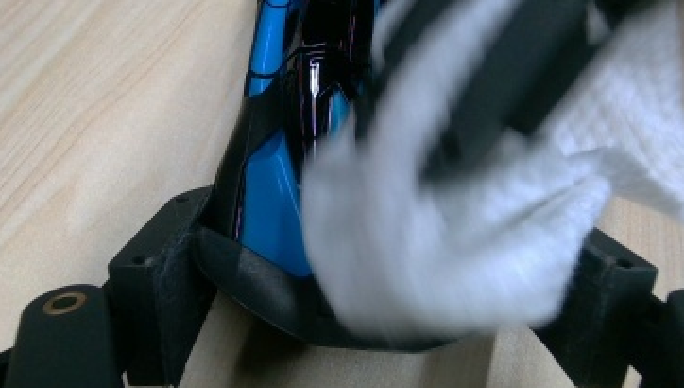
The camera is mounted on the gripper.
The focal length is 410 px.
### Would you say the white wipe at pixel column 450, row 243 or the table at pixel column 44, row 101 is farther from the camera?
the table

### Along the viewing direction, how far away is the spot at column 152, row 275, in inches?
2 inches

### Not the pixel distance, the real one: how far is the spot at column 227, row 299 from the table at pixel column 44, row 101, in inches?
3 inches

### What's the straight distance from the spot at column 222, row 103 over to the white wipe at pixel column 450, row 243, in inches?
4 inches

